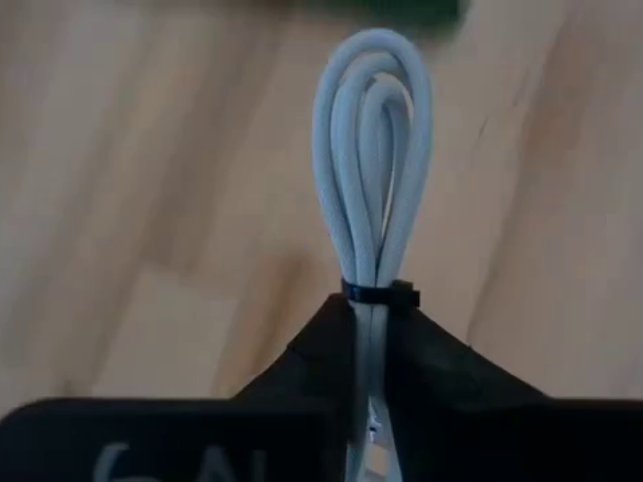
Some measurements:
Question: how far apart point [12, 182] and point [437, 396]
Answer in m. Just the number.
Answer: 0.185

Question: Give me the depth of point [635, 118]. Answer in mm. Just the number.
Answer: 187

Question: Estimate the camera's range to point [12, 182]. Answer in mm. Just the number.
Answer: 174

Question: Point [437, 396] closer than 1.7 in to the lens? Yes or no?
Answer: no

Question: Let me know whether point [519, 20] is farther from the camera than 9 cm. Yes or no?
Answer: yes

